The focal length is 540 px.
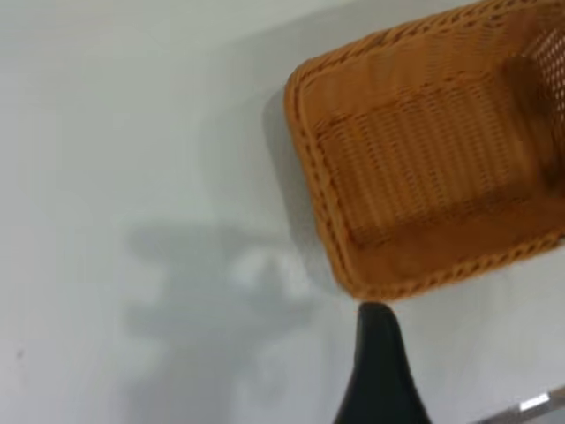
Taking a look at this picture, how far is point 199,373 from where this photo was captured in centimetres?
48.5

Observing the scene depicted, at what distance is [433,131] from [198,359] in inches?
11.96

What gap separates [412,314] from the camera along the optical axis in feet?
1.69

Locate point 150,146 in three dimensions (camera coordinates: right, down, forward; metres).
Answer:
(-0.125, -0.066, 0.492)

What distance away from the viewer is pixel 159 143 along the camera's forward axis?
0.49m

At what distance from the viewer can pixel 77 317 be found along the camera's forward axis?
475 mm

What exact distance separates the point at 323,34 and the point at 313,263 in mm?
220

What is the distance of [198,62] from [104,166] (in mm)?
128

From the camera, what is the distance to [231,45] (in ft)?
1.67

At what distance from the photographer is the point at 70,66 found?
0.49 m

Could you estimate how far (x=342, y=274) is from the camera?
0.42m

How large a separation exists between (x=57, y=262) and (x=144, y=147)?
0.13 m

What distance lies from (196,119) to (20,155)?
155mm

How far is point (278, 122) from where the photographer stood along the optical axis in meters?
0.51

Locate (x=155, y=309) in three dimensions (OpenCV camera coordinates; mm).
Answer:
(-118, 81, 484)

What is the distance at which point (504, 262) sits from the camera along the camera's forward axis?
0.44 meters

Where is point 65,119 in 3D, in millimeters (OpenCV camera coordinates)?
(-198, -88, 484)

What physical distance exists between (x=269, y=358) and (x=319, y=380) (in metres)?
0.05
